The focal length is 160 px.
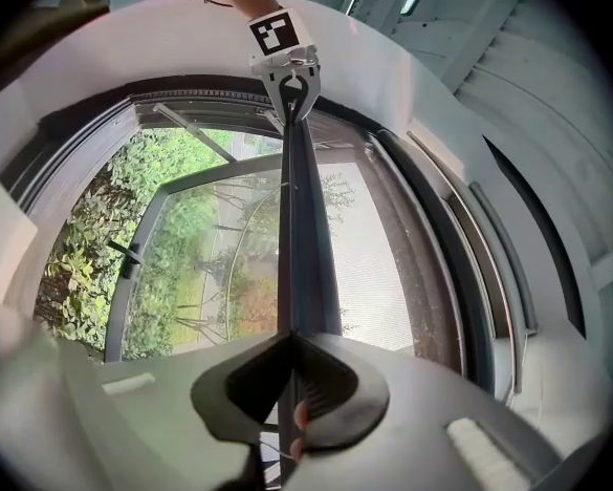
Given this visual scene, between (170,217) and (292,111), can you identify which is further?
(170,217)

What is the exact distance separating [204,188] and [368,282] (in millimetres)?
599

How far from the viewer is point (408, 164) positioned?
348mm

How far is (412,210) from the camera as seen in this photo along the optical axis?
0.978ft

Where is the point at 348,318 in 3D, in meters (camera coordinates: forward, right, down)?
(0.279, 0.080, 0.135)

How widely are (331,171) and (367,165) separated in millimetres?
110

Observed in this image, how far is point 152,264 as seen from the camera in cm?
36.0

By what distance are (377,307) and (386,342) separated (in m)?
0.067

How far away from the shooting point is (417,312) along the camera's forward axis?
0.255 meters

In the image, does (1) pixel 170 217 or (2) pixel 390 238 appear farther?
(1) pixel 170 217

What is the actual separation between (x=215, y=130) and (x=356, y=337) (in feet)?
2.145

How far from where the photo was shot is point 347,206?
1.341 feet

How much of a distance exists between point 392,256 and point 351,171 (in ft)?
0.983

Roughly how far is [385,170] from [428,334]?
0.379 meters

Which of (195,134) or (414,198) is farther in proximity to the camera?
(195,134)

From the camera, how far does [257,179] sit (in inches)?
19.21

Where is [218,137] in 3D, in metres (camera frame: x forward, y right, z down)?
(0.412, -0.271, -0.345)

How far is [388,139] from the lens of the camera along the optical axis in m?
0.412

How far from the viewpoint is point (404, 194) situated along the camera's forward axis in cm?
31.9

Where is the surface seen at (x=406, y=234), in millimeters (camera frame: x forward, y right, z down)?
(307, 206, -24)

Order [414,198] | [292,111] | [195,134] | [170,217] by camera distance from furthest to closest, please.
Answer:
[170,217] → [195,134] → [414,198] → [292,111]

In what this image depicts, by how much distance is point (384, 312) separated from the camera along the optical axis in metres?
0.280

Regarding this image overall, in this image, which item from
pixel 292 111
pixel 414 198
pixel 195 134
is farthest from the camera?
pixel 195 134
